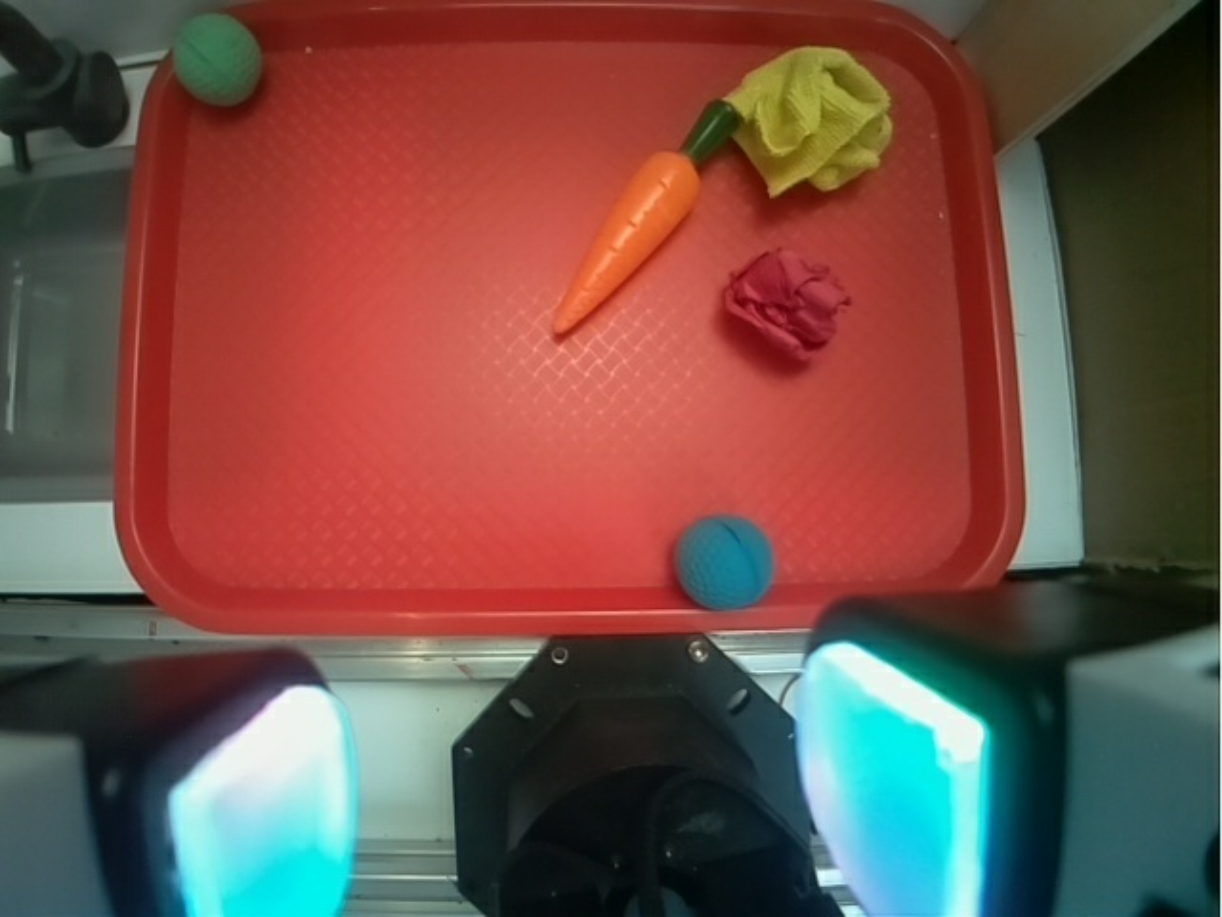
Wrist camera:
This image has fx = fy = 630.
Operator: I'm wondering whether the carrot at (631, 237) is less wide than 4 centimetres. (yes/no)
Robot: Yes
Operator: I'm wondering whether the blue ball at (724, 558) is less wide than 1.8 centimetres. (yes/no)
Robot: No
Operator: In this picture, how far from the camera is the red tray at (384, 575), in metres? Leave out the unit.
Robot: 0.285
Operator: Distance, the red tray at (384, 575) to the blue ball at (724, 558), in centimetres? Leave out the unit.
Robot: 15.1
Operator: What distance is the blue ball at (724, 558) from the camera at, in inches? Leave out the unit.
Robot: 10.2
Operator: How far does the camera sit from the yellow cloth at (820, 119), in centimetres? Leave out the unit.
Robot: 26.1
